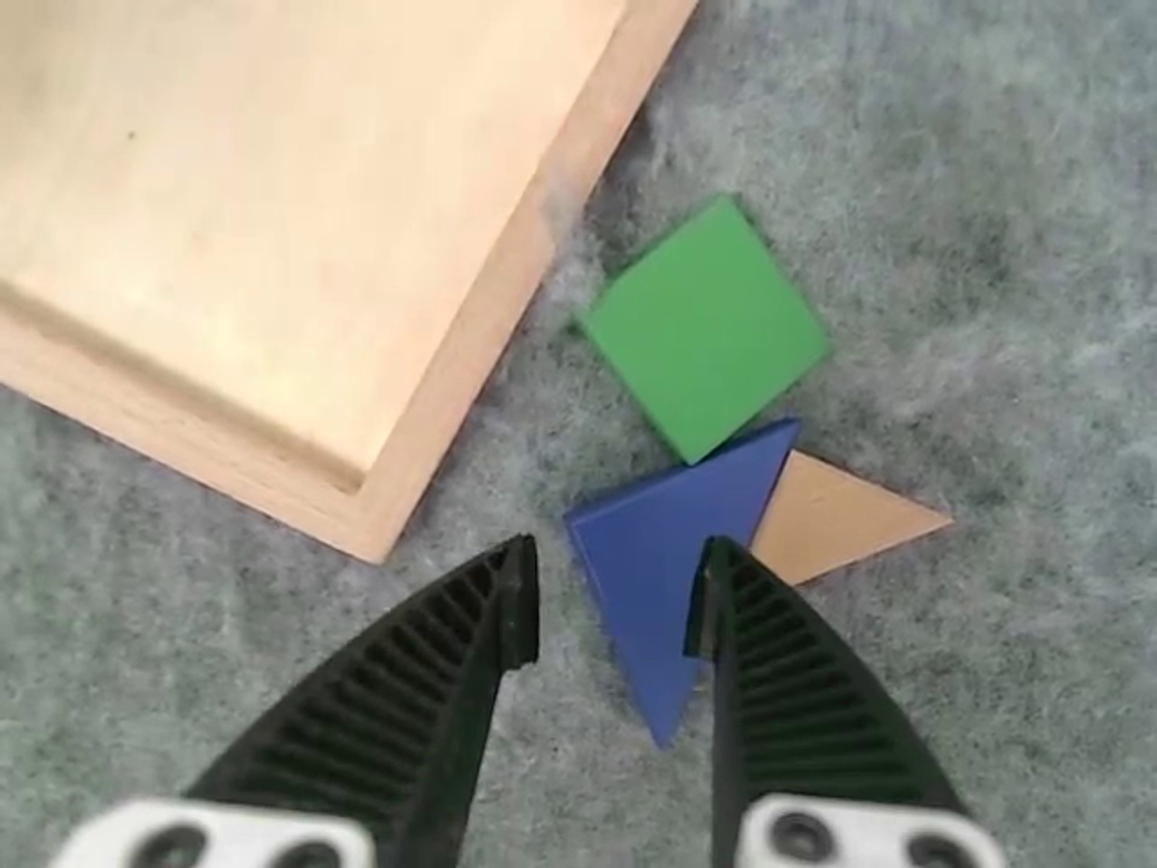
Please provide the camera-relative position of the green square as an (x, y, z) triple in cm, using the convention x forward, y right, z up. (15.1, 2.1, 1.9)
